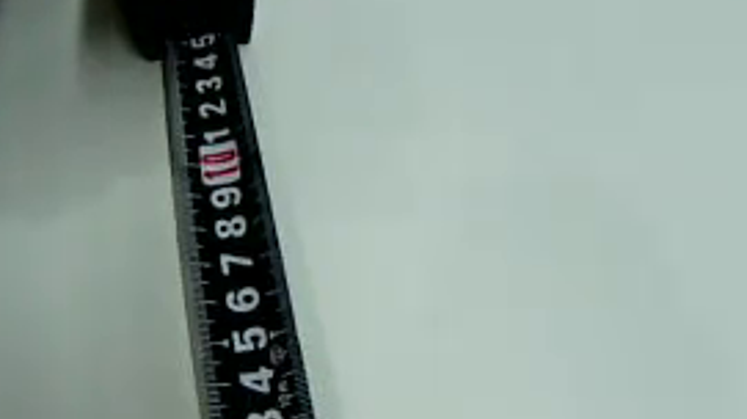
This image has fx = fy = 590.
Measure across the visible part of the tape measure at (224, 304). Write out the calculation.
Real size ≈ 2.3 cm
Edge pixels: (188, 312), (285, 291)
Apparent size = √((285 − 188)² + (312 − 291)²) = 99 px
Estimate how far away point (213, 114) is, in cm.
16.0
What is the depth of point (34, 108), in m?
0.18
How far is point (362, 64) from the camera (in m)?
0.18
